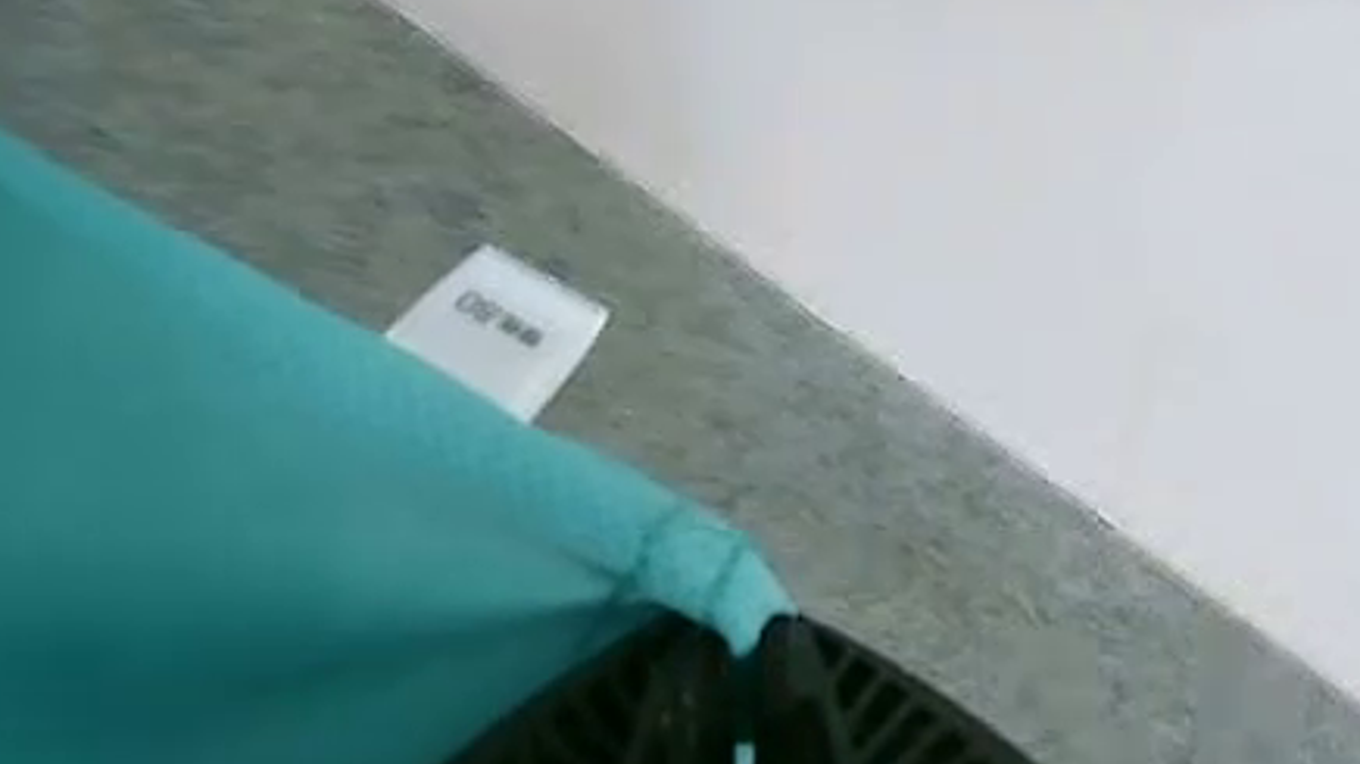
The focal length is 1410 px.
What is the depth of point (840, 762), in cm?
10.6
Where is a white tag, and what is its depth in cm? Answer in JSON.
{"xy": [494, 325], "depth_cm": 43.3}
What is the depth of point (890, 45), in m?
0.45
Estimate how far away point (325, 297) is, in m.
0.42
